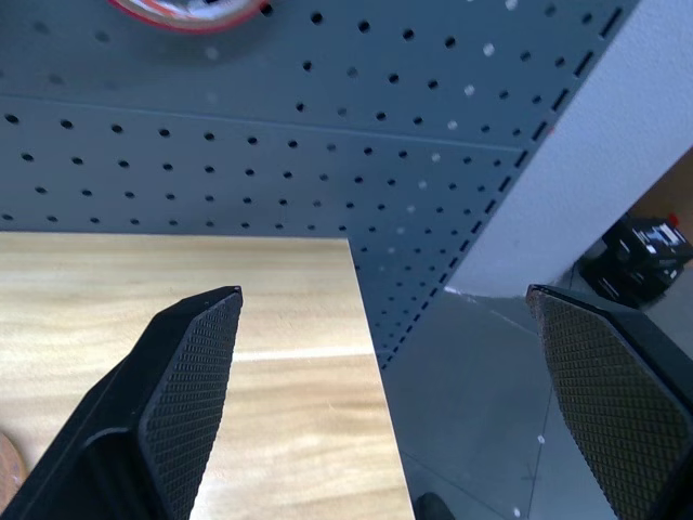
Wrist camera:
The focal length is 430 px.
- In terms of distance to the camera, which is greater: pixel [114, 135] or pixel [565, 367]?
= pixel [114, 135]
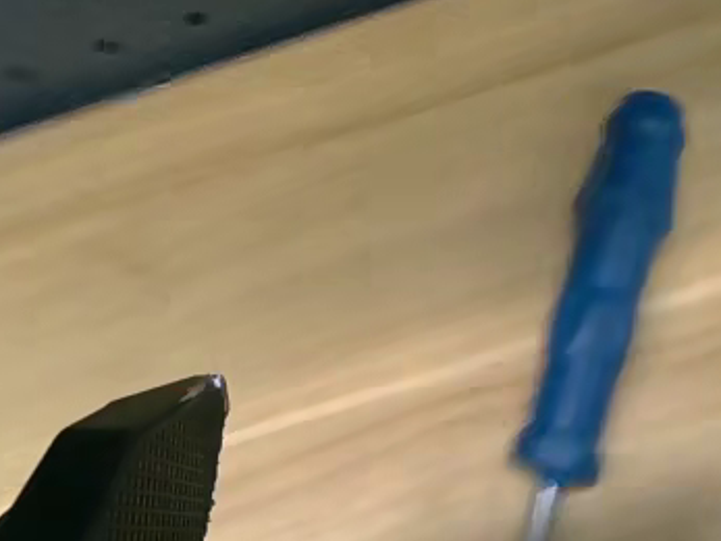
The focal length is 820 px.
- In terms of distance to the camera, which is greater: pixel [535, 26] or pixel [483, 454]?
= pixel [535, 26]
